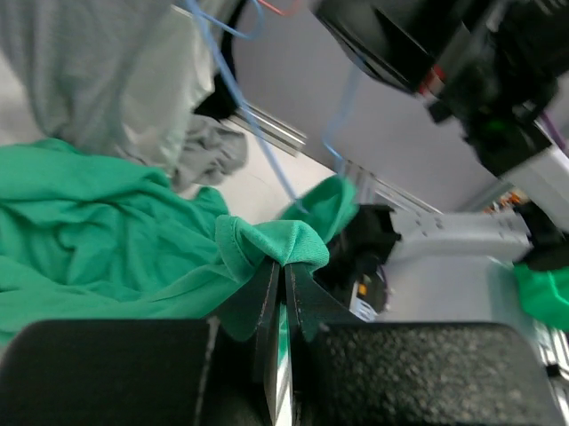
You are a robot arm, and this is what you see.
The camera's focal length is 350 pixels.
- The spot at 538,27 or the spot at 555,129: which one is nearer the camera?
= spot at 538,27
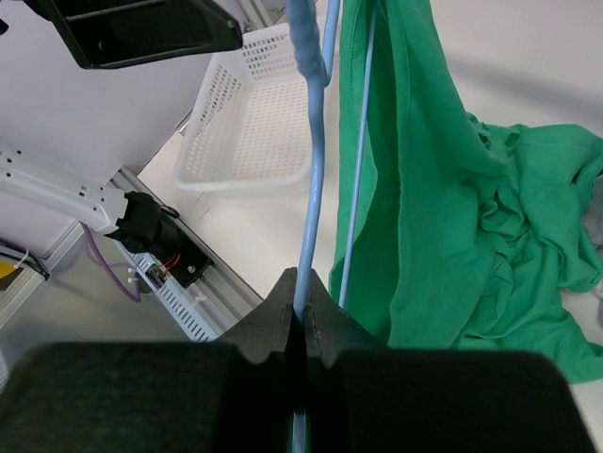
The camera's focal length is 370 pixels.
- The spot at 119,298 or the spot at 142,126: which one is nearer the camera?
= spot at 119,298
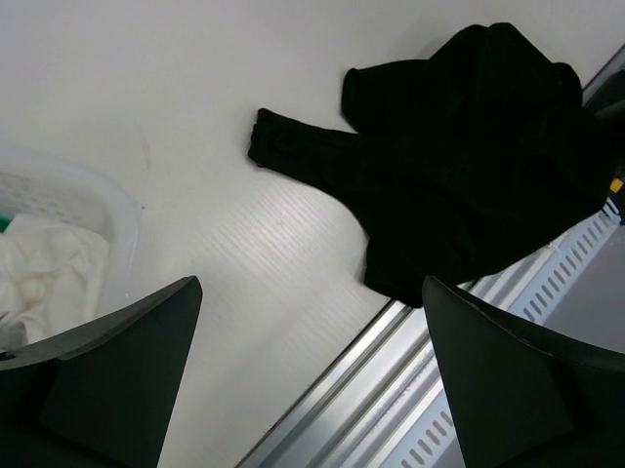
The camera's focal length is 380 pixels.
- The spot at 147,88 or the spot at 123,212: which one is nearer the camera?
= spot at 123,212
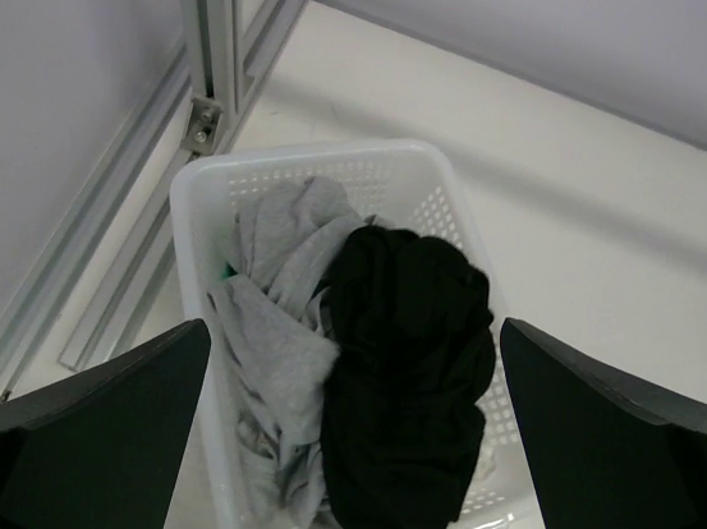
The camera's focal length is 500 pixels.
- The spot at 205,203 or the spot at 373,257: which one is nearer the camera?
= spot at 373,257
